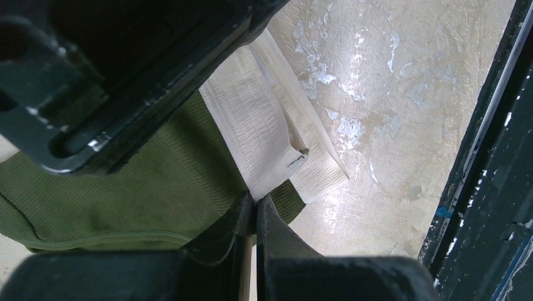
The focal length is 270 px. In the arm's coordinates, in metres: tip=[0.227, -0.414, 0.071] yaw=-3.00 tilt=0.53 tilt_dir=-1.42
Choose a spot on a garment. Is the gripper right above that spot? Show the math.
Garment: pixel (143, 208)
Spot straight below the gripper: (260, 161)
Offset right in the image ≈ -0.091 m
Offset up in the image ≈ -0.039 m
Image right, in the arm's axes = (cos(yaw), sin(yaw)) = (cos(-3.00), sin(-3.00)) = (-0.990, -0.141)
Image up, in the arm's axes = (-sin(yaw), cos(yaw)) = (0.141, -0.990)
Move = offset right × image right + offset up × image up = -0.091 × (-0.990, -0.141) + (-0.039) × (0.141, -0.990) = (0.085, 0.051) m
Target = tip + move = (0.227, -0.414) + (0.085, 0.051) = (0.312, -0.363) m
Distance to move = √(0.085² + 0.051²) = 0.099 m
Lined up (within 0.02 m)? 0.099 ≥ 0.02, so no
